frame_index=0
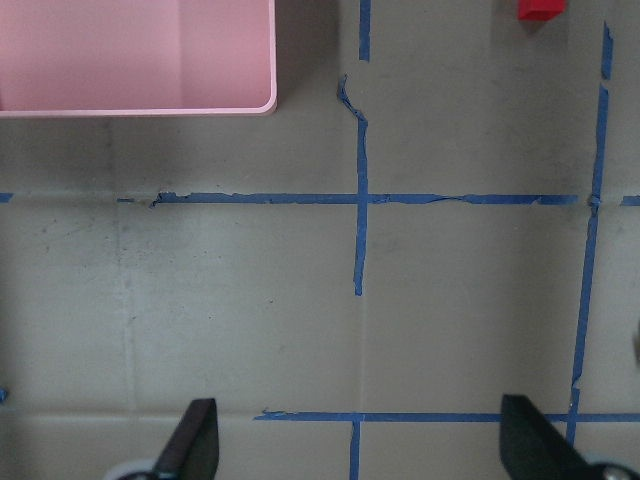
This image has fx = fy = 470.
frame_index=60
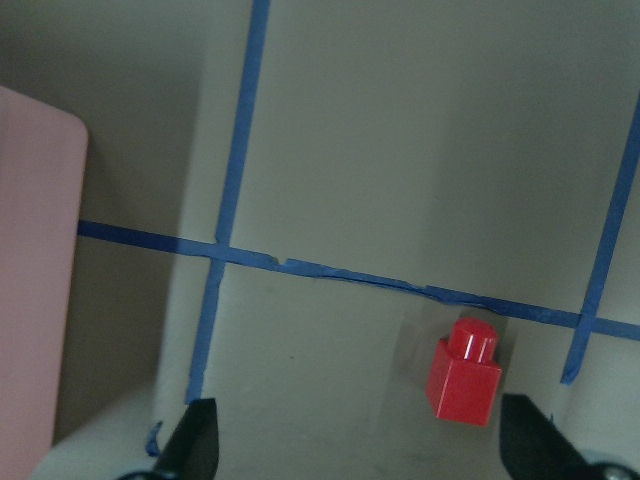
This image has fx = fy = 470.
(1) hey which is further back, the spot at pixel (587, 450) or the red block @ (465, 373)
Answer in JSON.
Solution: {"answer": "spot at pixel (587, 450)"}
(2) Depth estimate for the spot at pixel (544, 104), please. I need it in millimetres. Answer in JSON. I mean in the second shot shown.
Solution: {"answer_mm": 279}
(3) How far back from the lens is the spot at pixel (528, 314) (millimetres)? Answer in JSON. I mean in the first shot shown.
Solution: {"answer_mm": 493}
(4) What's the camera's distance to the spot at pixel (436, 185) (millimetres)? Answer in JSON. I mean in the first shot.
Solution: {"answer_mm": 472}
